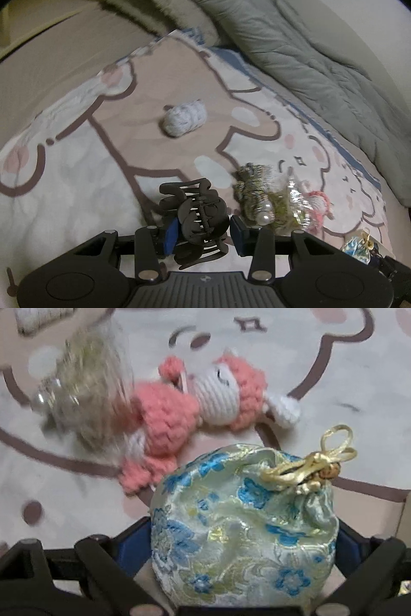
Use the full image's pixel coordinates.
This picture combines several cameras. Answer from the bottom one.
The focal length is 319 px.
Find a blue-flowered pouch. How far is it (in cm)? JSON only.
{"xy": [236, 531], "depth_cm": 10.8}
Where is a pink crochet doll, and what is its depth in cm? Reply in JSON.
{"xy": [189, 411], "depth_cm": 21.1}
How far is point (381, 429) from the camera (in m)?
0.256
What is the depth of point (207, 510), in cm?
11.3
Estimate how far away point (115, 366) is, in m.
0.207
